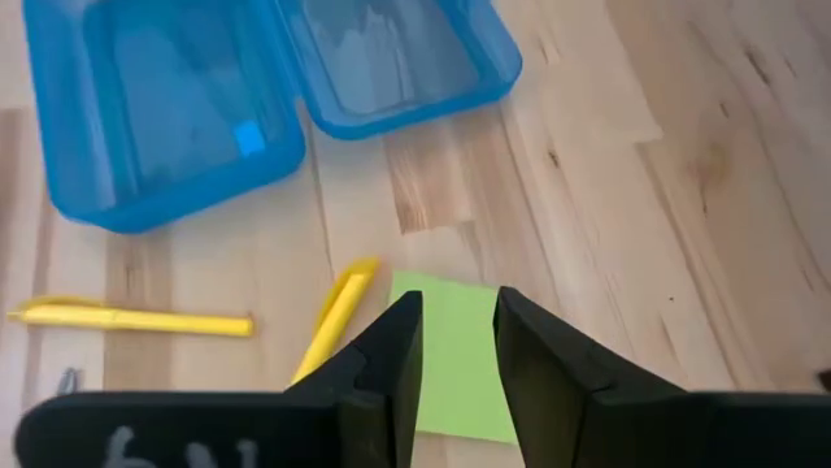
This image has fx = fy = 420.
What's the camera depth reading for the yellow marker at <47, 311>? (in cm) Number only. 23.2
Lateral offset, tool tip to the yellow marker at <47, 311>? (in cm) left: 21.7
Do the fingers need to come up or go down in the wrist cam's view to aim at the yellow marker at <47, 311>? down
